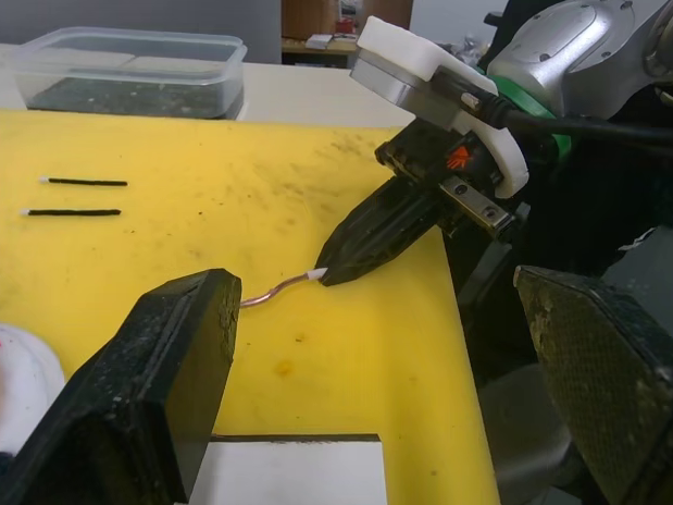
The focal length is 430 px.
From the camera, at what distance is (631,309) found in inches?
2.77

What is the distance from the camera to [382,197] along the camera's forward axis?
23.2 cm

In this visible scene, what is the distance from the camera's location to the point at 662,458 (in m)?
0.059

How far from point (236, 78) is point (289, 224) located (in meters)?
0.257

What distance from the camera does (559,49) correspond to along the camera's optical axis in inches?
8.26

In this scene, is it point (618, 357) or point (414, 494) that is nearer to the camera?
point (618, 357)

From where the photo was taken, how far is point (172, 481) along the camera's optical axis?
63 mm

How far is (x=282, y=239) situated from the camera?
10.34 inches

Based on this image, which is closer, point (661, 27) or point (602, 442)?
point (602, 442)

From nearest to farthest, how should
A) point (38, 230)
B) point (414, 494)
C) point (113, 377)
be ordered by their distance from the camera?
point (113, 377), point (414, 494), point (38, 230)

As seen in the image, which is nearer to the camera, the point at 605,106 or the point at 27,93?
the point at 605,106

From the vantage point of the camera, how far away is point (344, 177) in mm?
329

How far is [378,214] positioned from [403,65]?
0.079 meters

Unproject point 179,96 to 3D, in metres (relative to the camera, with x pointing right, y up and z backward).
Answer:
(-0.147, 0.147, -0.402)

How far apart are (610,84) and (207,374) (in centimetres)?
23.4

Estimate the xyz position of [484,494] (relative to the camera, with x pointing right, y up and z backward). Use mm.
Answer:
(53, -87, -153)

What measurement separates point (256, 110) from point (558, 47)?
318 mm

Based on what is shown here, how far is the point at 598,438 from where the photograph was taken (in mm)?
70

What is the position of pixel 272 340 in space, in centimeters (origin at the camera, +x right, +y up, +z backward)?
(-3.0, -4.1, -20.1)

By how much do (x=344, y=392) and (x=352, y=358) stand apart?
1.8cm

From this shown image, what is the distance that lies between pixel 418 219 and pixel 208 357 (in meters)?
0.161

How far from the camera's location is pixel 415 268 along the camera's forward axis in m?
0.246

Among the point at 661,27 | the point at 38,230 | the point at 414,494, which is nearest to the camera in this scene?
the point at 414,494
